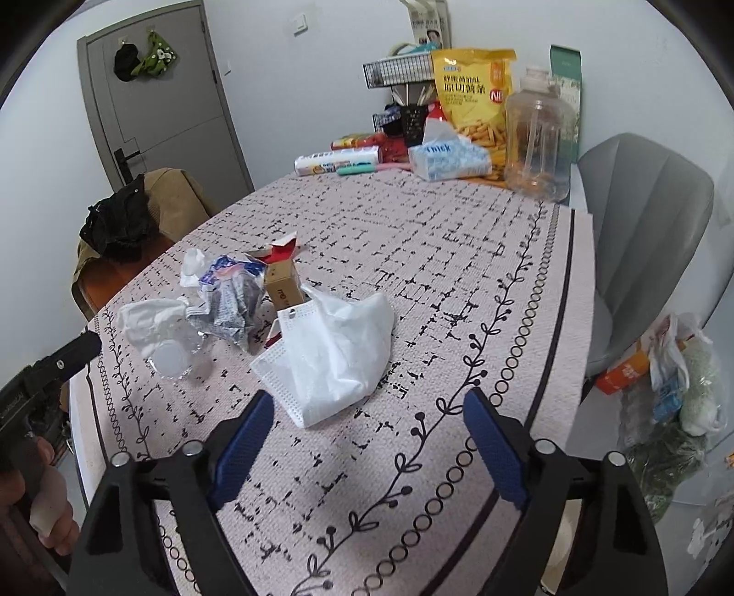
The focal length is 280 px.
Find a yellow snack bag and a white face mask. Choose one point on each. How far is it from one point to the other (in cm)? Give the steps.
Yellow snack bag: at (475, 91), depth ~ 44.0 cm
White face mask: at (330, 358), depth ~ 17.5 cm
Difference across the image ~ 57.9 cm
Depth difference = 44.0 - 17.5 = 26.5 cm
Straight-line distance = sqrt(difference across the image**2 + depth difference**2) = sqrt(57.9**2 + 26.5**2) = 63.7 cm
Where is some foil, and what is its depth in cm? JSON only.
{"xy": [233, 306], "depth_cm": 21.2}
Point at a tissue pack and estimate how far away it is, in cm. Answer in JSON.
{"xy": [447, 157], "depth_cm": 42.1}
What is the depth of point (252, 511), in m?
0.138
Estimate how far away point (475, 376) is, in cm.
18.8
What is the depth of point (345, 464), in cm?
15.8
